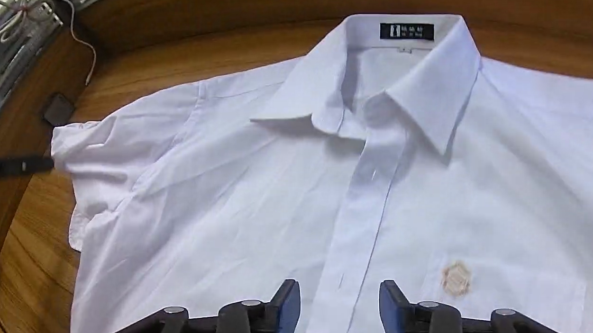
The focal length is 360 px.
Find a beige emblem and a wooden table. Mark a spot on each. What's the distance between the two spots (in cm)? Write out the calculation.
Beige emblem: pixel (456, 277), depth ≈ 22.3 cm
Wooden table: pixel (586, 43), depth ≈ 27.5 cm
Offset across the image ≈ 28.8 cm
Depth offset = 27.5 - 22.3 = 5.2 cm
Total distance = √(offset across the image² + depth offset²) = √(28.8² + 5.2²) = 29.3 cm
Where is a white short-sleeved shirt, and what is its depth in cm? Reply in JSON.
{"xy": [396, 180], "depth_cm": 26.5}
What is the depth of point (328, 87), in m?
0.30
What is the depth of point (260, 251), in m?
0.27
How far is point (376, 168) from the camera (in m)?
0.27
